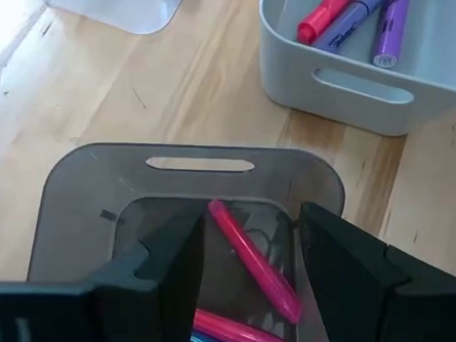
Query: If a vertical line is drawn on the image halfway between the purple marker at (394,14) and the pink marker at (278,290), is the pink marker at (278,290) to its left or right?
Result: left
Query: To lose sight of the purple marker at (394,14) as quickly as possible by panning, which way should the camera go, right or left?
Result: left
